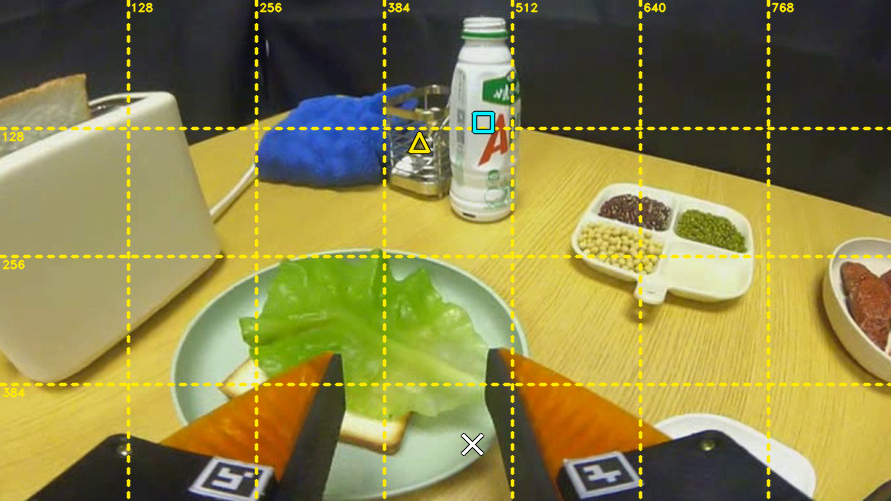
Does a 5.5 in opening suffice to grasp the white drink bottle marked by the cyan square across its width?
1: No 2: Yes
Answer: 2
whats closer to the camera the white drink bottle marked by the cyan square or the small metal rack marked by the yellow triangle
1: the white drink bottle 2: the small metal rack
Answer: 1
